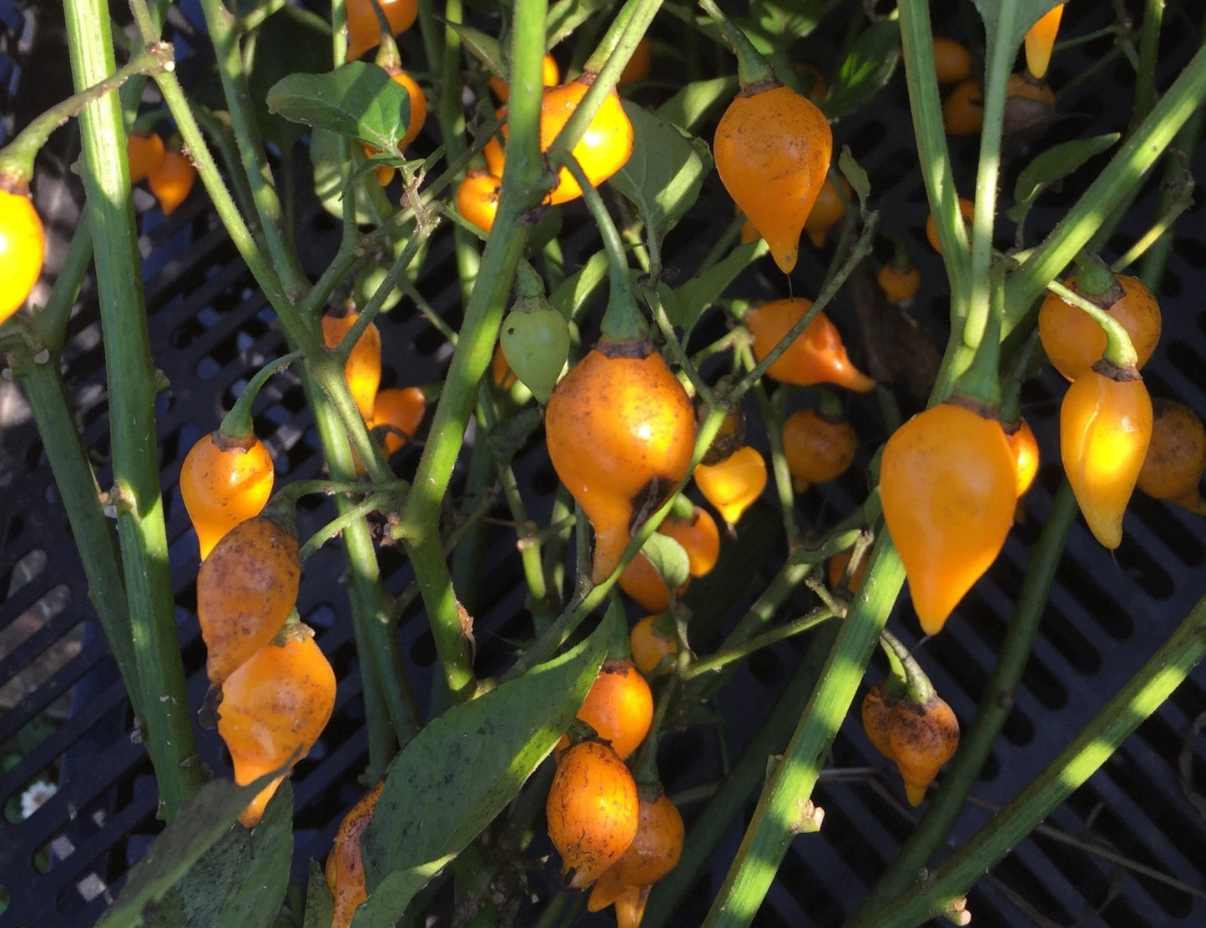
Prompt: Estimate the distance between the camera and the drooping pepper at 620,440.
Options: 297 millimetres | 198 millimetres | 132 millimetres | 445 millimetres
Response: 198 millimetres

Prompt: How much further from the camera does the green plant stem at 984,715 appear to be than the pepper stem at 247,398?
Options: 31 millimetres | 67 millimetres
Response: 67 millimetres

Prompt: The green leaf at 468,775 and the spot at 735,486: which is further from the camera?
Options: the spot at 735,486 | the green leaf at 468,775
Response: the spot at 735,486

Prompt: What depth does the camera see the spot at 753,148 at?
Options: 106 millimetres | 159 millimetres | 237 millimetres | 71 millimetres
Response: 237 millimetres

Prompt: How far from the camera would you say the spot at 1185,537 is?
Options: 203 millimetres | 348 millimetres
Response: 348 millimetres

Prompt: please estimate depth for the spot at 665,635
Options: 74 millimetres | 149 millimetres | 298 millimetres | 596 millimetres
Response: 298 millimetres

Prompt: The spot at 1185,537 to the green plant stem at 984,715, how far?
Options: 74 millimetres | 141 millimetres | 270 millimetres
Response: 74 millimetres

